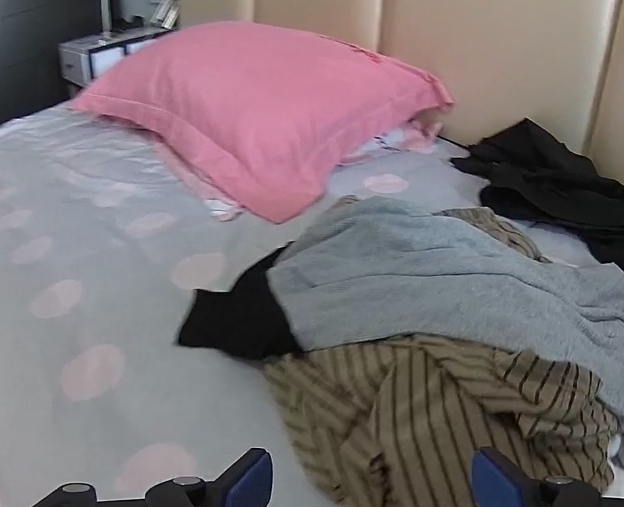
Comparing how far pixel (285, 405) and pixel (371, 254) are from the camera, the nearer is pixel (285, 405).
A string stretched from pixel (285, 405) to pixel (51, 186) would measure 78.8 cm.
The estimated distance from pixel (400, 121) to pixel (607, 380) is 60.3 cm.
